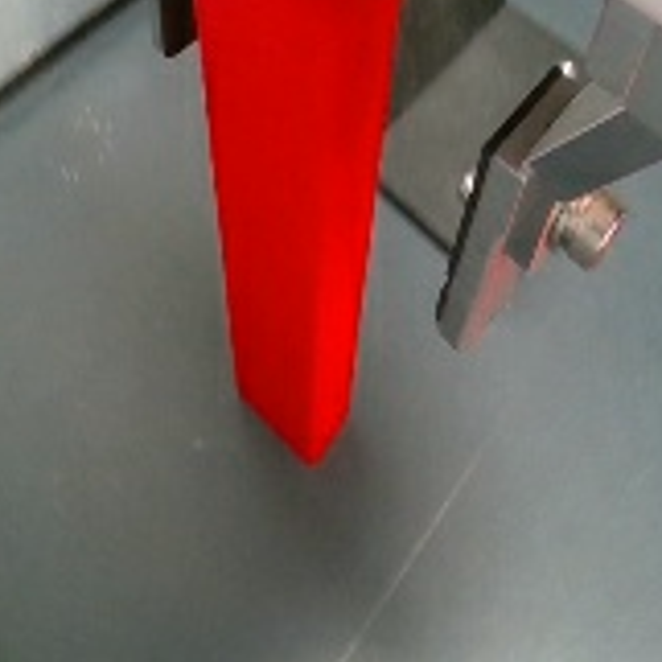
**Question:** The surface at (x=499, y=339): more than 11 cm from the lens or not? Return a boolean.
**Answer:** true

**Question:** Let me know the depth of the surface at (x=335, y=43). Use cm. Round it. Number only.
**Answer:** 12

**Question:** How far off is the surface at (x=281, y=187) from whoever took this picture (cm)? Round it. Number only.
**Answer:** 15

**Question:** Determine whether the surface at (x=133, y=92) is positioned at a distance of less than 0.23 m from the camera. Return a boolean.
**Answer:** false

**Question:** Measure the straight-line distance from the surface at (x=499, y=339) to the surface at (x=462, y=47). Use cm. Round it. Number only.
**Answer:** 12

